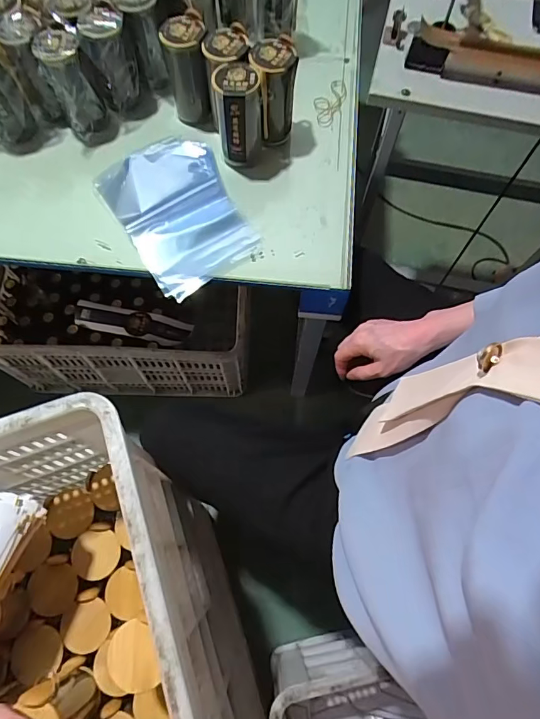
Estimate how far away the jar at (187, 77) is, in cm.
74.6
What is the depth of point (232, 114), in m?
0.666
